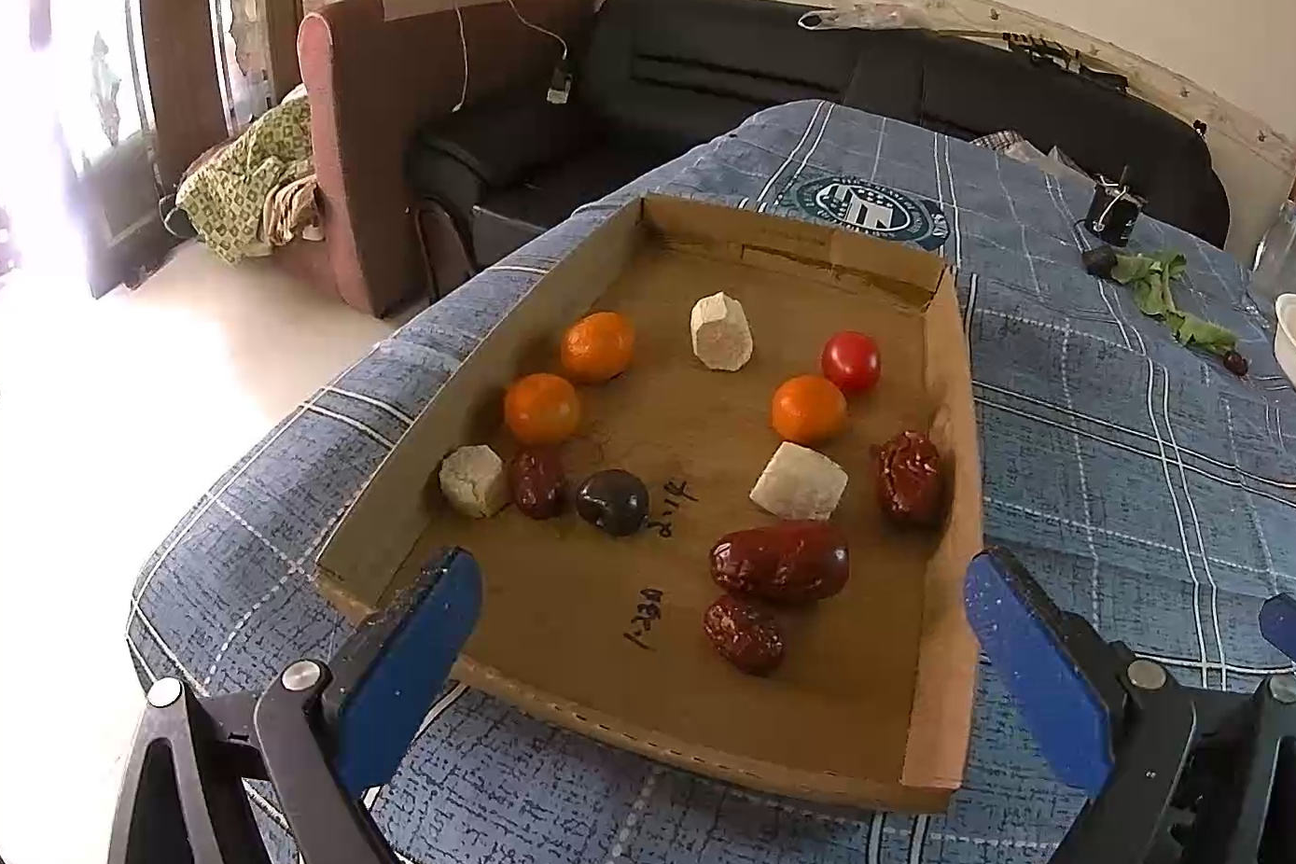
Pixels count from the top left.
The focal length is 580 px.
Input: The arm sets a ruler down so it separates the red tomato at (851, 361) from the dark plum. Which side of the ruler is the dark plum on in the image, right or left? Format: JSON
Output: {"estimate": "left"}
Input: If the red tomato at (851, 361) were mistakenly moved to exactly where the dark plum is, would it shift to the left or right? Format: JSON
Output: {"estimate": "left"}
Input: If the robot turns its camera a little to the right, does the shallow cardboard tray at (956, 426) move toward the middle of the view? Format: JSON
Output: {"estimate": "yes"}
